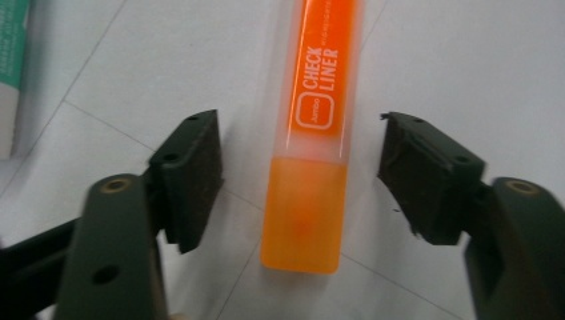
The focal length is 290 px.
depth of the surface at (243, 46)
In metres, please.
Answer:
0.114 m
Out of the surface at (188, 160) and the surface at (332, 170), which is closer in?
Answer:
the surface at (188, 160)
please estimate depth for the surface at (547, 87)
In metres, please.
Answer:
0.118 m
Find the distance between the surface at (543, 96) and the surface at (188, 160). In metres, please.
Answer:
0.140 m
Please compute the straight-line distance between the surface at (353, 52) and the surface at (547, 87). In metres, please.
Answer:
0.086 m
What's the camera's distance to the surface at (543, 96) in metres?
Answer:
0.118 m
